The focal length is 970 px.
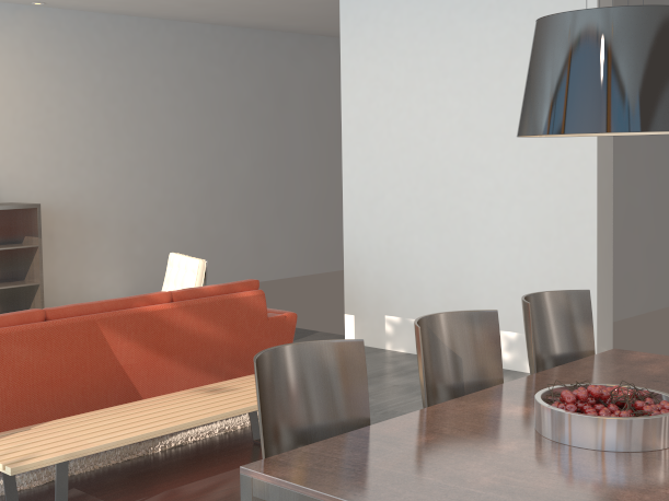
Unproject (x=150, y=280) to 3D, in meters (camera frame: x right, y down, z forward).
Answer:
(-2.09, 0.34, 10.91)

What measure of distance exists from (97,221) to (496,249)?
4962mm

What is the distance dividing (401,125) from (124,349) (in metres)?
3.45

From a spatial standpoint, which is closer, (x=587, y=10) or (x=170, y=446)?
(x=587, y=10)

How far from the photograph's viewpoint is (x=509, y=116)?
22.7 feet

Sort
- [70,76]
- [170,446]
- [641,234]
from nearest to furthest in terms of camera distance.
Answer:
1. [170,446]
2. [641,234]
3. [70,76]

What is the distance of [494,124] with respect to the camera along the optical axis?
23.0ft

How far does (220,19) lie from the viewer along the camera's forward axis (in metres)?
10.9

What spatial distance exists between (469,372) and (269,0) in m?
6.87

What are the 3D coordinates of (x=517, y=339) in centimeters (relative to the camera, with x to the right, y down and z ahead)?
(129, 63, 702)

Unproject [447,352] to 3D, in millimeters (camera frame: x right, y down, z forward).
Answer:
(414, 377, 3635)

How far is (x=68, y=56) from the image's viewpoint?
9959mm

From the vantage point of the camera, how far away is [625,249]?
9.13 m

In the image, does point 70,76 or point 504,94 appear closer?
point 504,94

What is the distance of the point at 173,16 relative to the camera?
10.7 meters

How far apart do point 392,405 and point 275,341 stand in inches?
36.3

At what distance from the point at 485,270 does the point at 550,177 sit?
856 mm

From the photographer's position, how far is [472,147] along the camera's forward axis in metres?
7.14

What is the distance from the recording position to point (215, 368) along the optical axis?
5389 millimetres

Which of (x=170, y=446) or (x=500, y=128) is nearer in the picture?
(x=170, y=446)

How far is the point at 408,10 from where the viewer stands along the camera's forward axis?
24.3 feet

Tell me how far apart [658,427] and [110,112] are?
8519 millimetres

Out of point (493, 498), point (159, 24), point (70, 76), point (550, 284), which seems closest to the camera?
point (493, 498)
